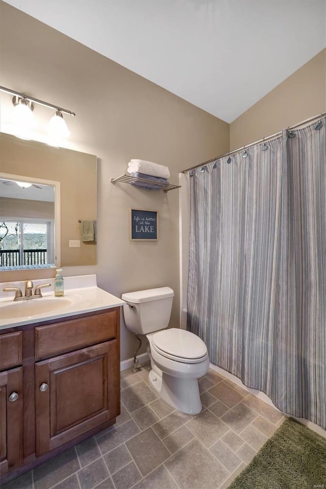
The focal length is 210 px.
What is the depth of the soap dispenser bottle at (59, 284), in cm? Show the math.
Edge pixels: (59, 268), (59, 296)
Physical span ≈ 19.0 cm
Apparent span = 296 − 268 = 28 px
Depth = focal length × physical span ÷ apparent span = 210 × 19.0 ÷ 28 = 142.5 cm
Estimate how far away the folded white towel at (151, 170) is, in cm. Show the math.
Edge pixels: (127, 166), (170, 172)
Physical span ≈ 35.5 cm
Apparent span = √((170 − 127)² + (172 − 166)²) = 43 px
Depth = focal length × physical span ÷ apparent span = 210 × 35.5 ÷ 43 = 173.4 cm
